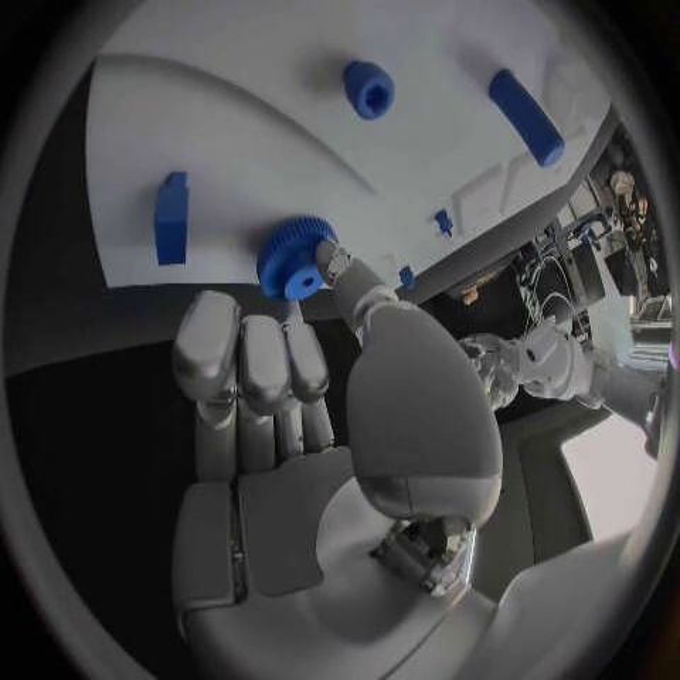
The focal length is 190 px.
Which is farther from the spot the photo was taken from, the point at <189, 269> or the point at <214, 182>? the point at <189, 269>
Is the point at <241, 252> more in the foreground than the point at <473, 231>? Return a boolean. true
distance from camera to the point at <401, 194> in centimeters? 11.6 cm
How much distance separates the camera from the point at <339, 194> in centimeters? 10.2 cm
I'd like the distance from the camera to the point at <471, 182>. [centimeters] 11.6 cm
